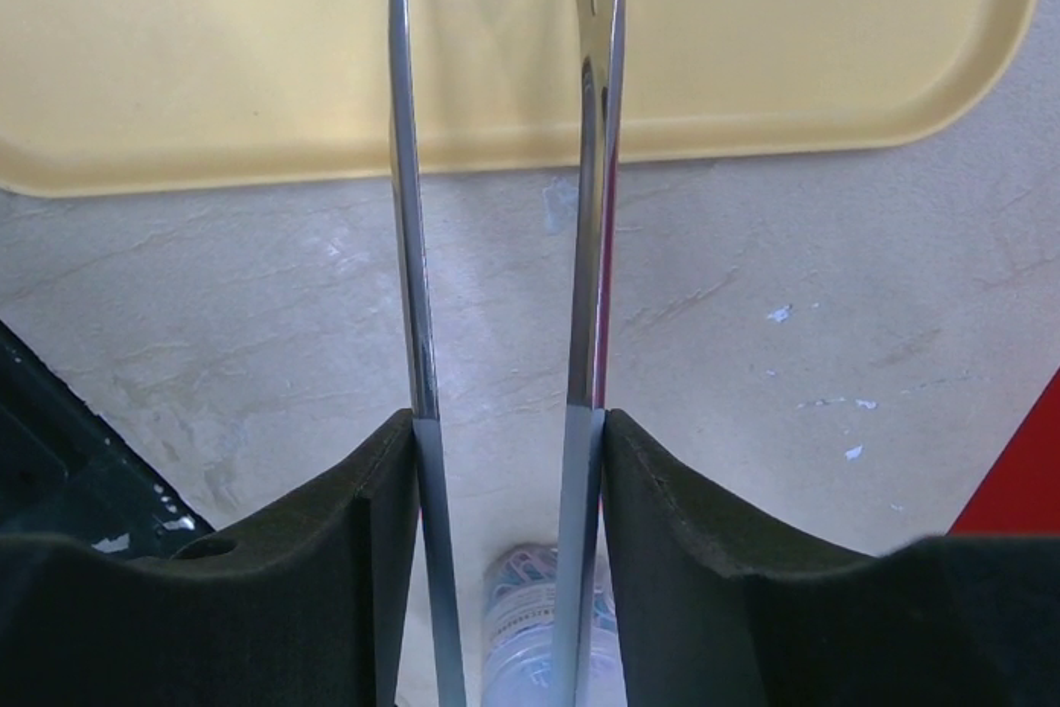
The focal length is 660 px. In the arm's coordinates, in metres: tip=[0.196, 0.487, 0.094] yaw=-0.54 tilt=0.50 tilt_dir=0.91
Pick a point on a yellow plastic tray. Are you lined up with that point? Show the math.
Yellow plastic tray: pixel (86, 83)
Going straight down, the gripper lands at: (497, 306)
Offset right in the image ≈ -0.115 m
Offset up in the image ≈ 0.070 m
Image right, in the arm's axes = (cos(yaw), sin(yaw)) = (cos(-0.54), sin(-0.54)) = (0.858, -0.514)
Image up, in the arm's axes = (-sin(yaw), cos(yaw)) = (0.514, 0.858)
Move = offset right × image right + offset up × image up = -0.115 × (0.858, -0.514) + 0.070 × (0.514, 0.858) = (-0.063, 0.119) m
Goal = tip + move = (0.196, 0.487) + (-0.063, 0.119) = (0.133, 0.606) m
Length of the move = √((-0.063)² + 0.119²) = 0.135 m
Lined up (within 0.02 m)? 0.135 ≥ 0.02, so no
